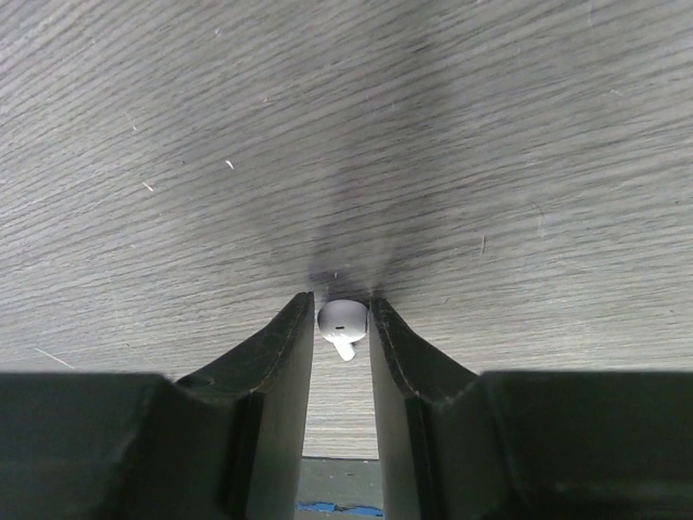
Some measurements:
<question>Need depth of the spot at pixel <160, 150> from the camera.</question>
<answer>5.1in</answer>
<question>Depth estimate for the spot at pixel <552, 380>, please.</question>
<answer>1.3in</answer>
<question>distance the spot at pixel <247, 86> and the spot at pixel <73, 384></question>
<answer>3.7in</answer>
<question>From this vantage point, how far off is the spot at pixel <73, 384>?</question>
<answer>1.3in</answer>
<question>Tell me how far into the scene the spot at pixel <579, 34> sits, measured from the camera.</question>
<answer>3.4in</answer>
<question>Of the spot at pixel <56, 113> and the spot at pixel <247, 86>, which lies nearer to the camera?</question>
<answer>The spot at pixel <247, 86></answer>
